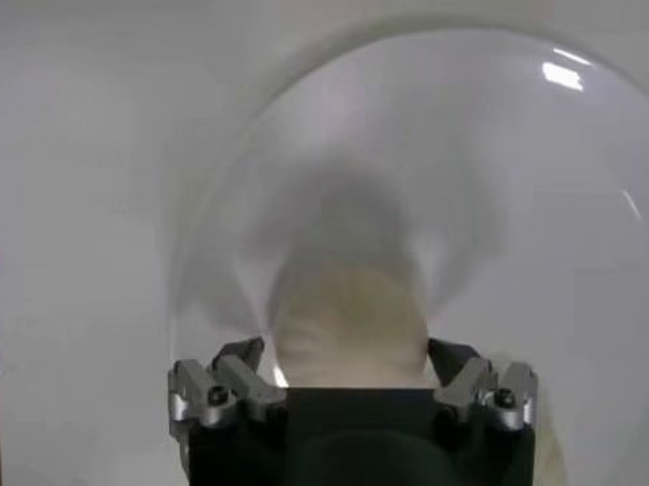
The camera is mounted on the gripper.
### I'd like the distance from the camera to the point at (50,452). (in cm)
24 centimetres

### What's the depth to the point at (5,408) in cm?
23 centimetres

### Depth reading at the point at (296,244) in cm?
24 centimetres

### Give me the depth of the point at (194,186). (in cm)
24 centimetres

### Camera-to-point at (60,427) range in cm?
24 centimetres

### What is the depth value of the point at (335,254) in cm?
24 centimetres

